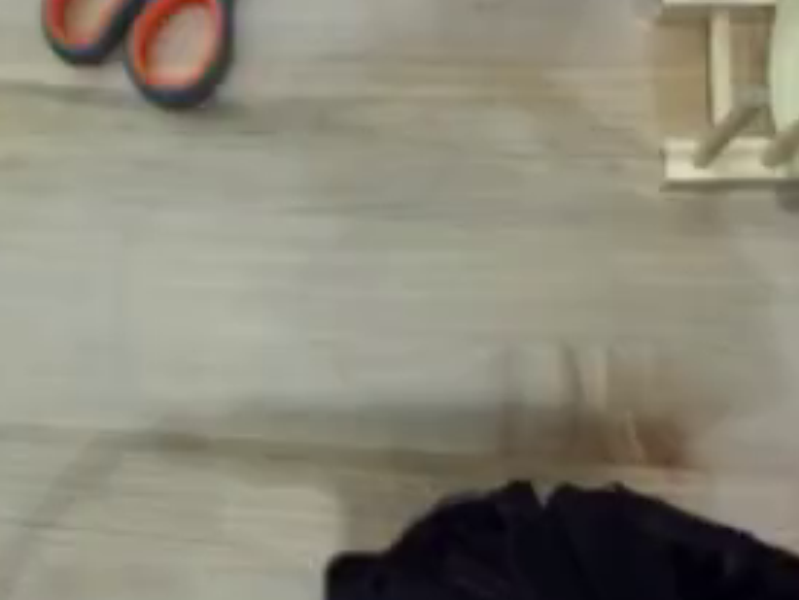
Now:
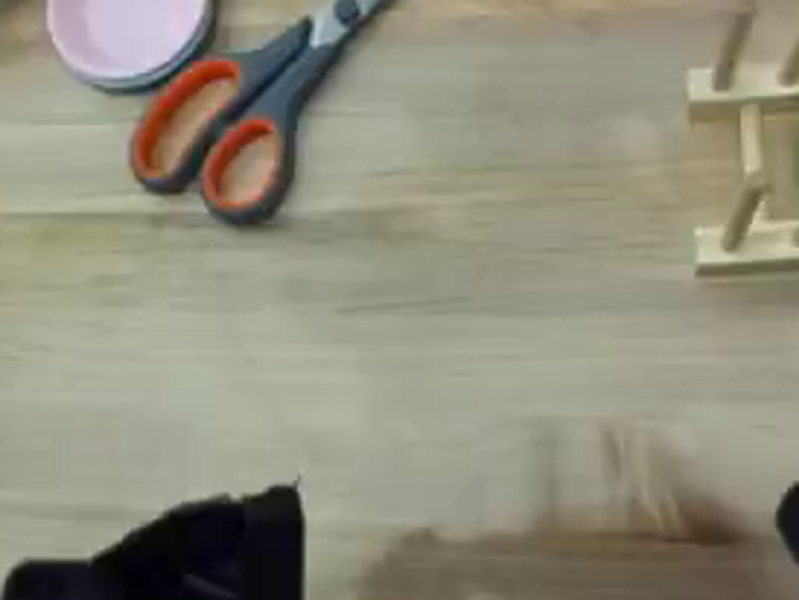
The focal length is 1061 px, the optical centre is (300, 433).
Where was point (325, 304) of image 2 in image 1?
[267, 203]
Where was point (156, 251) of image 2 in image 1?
[69, 132]
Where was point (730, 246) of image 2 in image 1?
[702, 161]
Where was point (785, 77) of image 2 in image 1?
out of view
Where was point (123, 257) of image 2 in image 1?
[32, 138]
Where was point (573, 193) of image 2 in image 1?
[536, 94]
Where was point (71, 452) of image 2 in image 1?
out of view
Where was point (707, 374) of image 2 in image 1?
[666, 294]
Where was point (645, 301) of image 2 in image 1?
[608, 215]
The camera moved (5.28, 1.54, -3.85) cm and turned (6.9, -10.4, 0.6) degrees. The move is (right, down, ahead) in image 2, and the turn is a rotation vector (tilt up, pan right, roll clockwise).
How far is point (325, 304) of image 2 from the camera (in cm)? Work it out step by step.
In image 1: (267, 203)
Lens distortion: small
Corrected for the turn = (267, 203) rotated by (-6.9, 10.4, -0.6) degrees = (458, 332)
Disparity in x = 458 − 325 = 133 px
Pixels from centre = 458 − 300 = 158 px
Depth = (focal length × move right − pixels from centre × move ahead) ÷ disparity = (1061 × 5.28 − 158 × (-3.85)) ÷ 133 = (5602.08 − (-608.3)) ÷ 133 = 6210.38 ÷ 133 = 46.7 cm
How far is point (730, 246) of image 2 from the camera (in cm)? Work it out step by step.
In image 1: (702, 161)
Lens distortion: small
Corrected for the turn = (702, 161) rotated by (-6.9, 10.4, -0.6) degrees = (925, 270)
Disparity in x = 925 − 730 = 195 px
Pixels from centre = 925 − 300 = 625 px
Depth = (focal length × move right − pixels from centre × move ahead) ÷ disparity = (1061 × 5.28 − 625 × (-3.85)) ÷ 195 = (5602.08 − (-2406.25)) ÷ 195 = 8008.33 ÷ 195 = 41.1 cm
